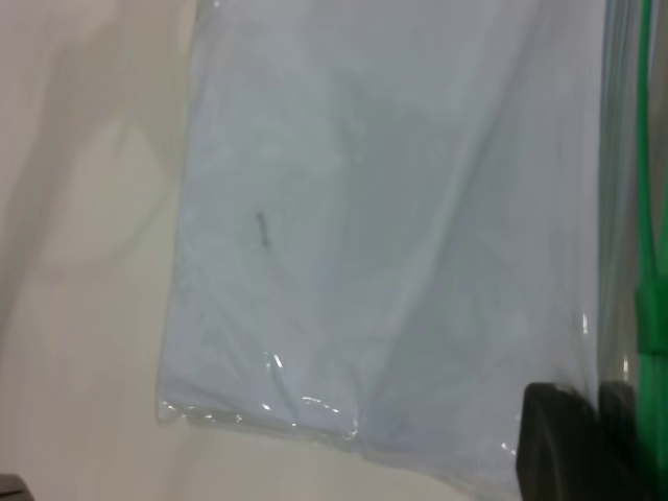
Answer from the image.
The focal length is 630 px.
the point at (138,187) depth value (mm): 326
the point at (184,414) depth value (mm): 279
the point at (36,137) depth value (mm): 431
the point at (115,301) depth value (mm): 333
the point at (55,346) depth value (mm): 379
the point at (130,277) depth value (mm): 323
